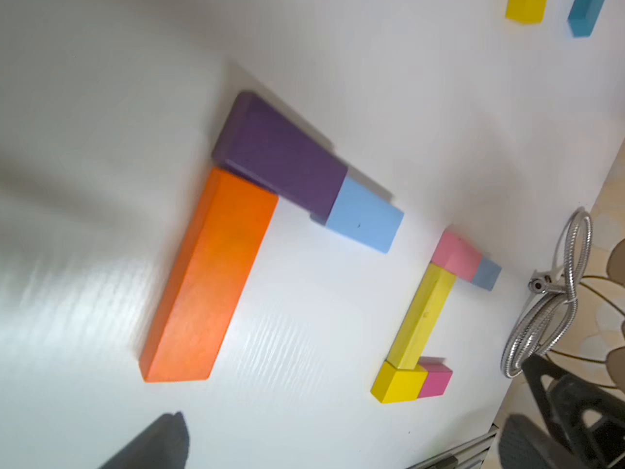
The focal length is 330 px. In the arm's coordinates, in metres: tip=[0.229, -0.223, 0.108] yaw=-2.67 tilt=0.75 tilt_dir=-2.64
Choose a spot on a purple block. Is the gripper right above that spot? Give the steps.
Purple block: pixel (266, 149)
Going straight down, the gripper lands at: (225, 307)
Offset right in the picture: about 0.027 m
Offset up in the picture: about 0.062 m
Picture right, in the arm's axes = (cos(yaw), sin(yaw)) = (cos(-2.67), sin(-2.67)) = (-0.891, -0.454)
Picture up, in the arm's axes = (-sin(yaw), cos(yaw)) = (0.454, -0.891)
Move = offset right * picture right + offset up * picture up = 0.027 * (-0.891, -0.454) + 0.062 * (0.454, -0.891) = (0.004, -0.068) m
Target = tip + move = (0.229, -0.223) + (0.004, -0.068) = (0.233, -0.291) m
Length of the move = sqrt(0.004^2 + (-0.068)^2) = 0.068 m
Lined up (within 0.02 m)? 0.068 >= 0.02, so no
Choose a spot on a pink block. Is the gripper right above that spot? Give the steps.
Pink block: pixel (457, 257)
Going straight down, the gripper lands at: (225, 307)
Offset right in the picture: about 0.194 m
Offset up in the picture: about -0.042 m, after correcting for the viewing angle (in raw pixels, the point is above the landing spot)
Picture right, in the arm's axes = (cos(yaw), sin(yaw)) = (cos(-2.67), sin(-2.67)) = (-0.891, -0.454)
Picture up, in the arm's axes = (-sin(yaw), cos(yaw)) = (0.454, -0.891)
Move = offset right * picture right + offset up * picture up = 0.194 * (-0.891, -0.454) + (-0.042) * (0.454, -0.891) = (-0.192, -0.051) m
Target = tip + move = (0.229, -0.223) + (-0.192, -0.051) = (0.037, -0.274) m
Length of the move = sqrt((-0.192)^2 + (-0.051)^2) = 0.199 m
Lined up (within 0.02 m)? 0.199 >= 0.02, so no
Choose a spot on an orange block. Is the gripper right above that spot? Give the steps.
Orange block: pixel (227, 228)
Going straight down, the gripper lands at: (225, 307)
Offset right in the picture: about 0.007 m
Offset up in the picture: about 0.033 m
Picture right, in the arm's axes = (cos(yaw), sin(yaw)) = (cos(-2.67), sin(-2.67)) = (-0.891, -0.454)
Picture up, in the arm's axes = (-sin(yaw), cos(yaw)) = (0.454, -0.891)
Move = offset right * picture right + offset up * picture up = 0.007 * (-0.891, -0.454) + 0.033 * (0.454, -0.891) = (0.009, -0.033) m
Target = tip + move = (0.229, -0.223) + (0.009, -0.033) = (0.238, -0.256) m
Length of the move = sqrt(0.009^2 + (-0.033)^2) = 0.034 m
Lined up (within 0.02 m)? 0.034 >= 0.02, so no
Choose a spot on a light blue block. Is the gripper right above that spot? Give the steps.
Light blue block: pixel (363, 218)
Going straight down, the gripper lands at: (225, 307)
Offset right in the picture: about 0.083 m
Offset up in the picture: about 0.019 m
Picture right, in the arm's axes = (cos(yaw), sin(yaw)) = (cos(-2.67), sin(-2.67)) = (-0.891, -0.454)
Picture up, in the arm's axes = (-sin(yaw), cos(yaw)) = (0.454, -0.891)
Move = offset right * picture right + offset up * picture up = 0.083 * (-0.891, -0.454) + 0.019 * (0.454, -0.891) = (-0.065, -0.055) m
Target = tip + move = (0.229, -0.223) + (-0.065, -0.055) = (0.164, -0.278) m
Length of the move = sqrt((-0.065)^2 + (-0.055)^2) = 0.085 m
Lined up (within 0.02 m)? 0.085 >= 0.02, so no
